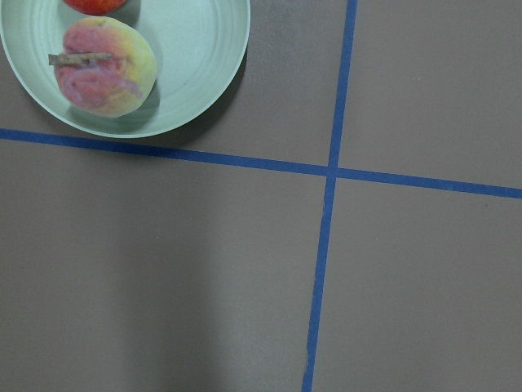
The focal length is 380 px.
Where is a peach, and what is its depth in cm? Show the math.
Pixel: (106, 69)
Endpoints: (77, 106), (131, 27)
Size in the image = √((131 - 77)² + (106 - 27)²) = 96 px
Actual size ≈ 7.9 cm
Depth = focal length · actual size / size in the image = 380 · 7.9 / 96 = 31.3 cm
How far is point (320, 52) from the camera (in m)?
0.385
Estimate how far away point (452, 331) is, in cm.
39.9
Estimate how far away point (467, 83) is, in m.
0.394
